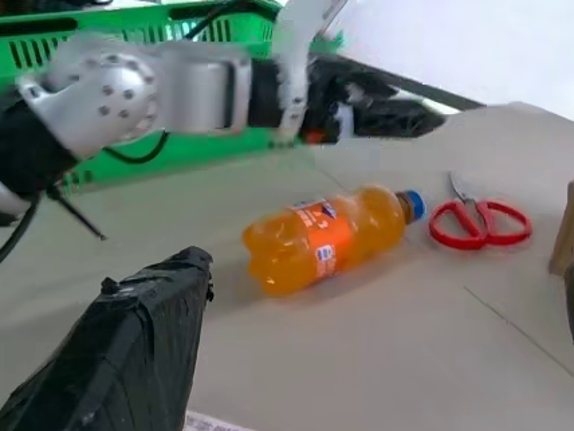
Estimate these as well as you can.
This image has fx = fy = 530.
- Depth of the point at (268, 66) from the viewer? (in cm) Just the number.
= 36.7
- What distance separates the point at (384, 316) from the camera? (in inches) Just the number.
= 14.9
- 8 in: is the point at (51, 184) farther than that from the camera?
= Yes
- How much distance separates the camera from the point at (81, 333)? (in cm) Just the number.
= 6.8
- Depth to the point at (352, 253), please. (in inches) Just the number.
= 16.2
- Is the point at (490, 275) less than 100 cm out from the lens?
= Yes
